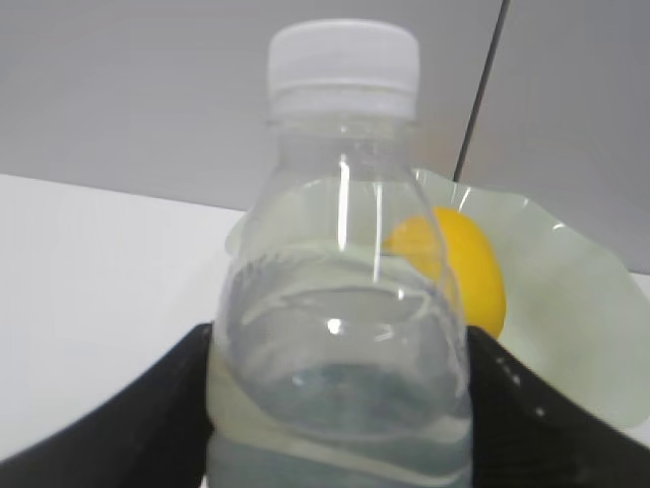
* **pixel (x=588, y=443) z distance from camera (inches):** 2.8
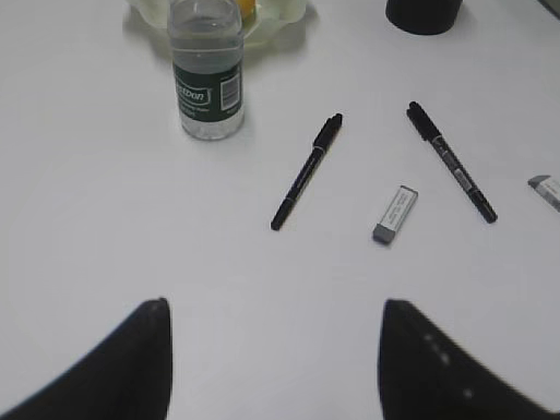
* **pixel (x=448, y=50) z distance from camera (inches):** 22.7
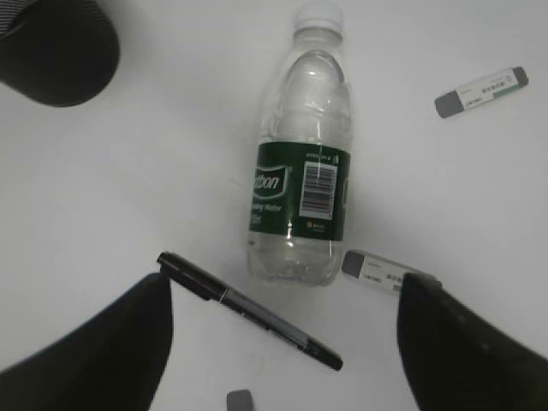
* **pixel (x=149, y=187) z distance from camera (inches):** 11.3
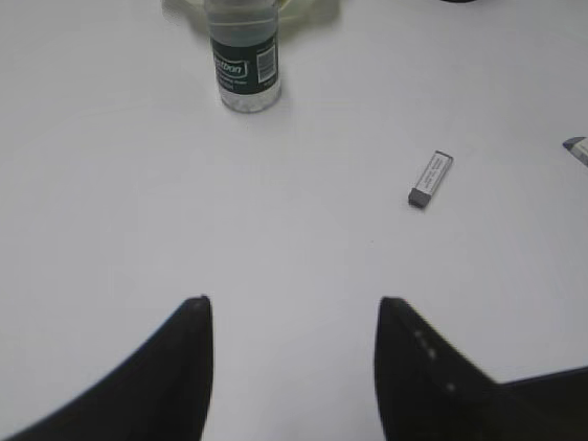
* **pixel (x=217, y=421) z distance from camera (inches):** 13.0
